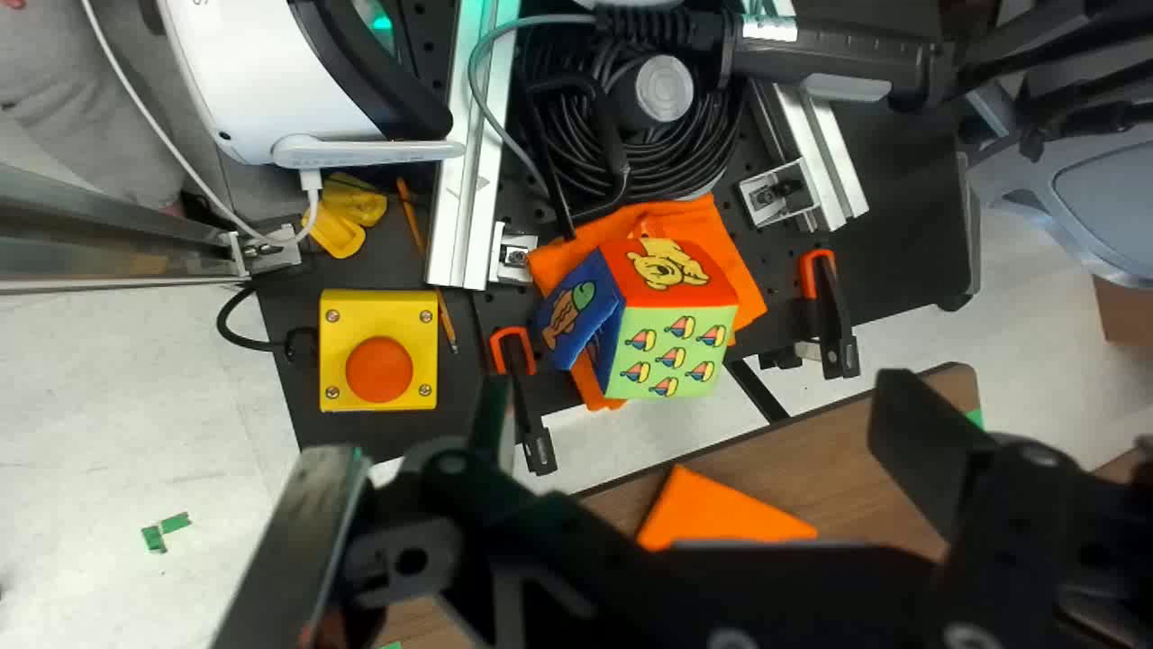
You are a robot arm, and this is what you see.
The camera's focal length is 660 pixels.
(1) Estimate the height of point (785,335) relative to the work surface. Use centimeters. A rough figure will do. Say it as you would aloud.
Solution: zero centimetres
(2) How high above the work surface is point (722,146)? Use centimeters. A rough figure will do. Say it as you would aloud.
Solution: two centimetres
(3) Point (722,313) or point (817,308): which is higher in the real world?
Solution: point (722,313)
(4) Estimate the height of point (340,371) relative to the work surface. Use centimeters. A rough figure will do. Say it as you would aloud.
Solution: three centimetres
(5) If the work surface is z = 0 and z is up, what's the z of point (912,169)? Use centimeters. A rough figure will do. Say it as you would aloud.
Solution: zero centimetres
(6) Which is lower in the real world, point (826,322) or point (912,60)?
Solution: point (826,322)
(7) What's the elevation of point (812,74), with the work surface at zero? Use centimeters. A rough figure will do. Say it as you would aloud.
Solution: six centimetres
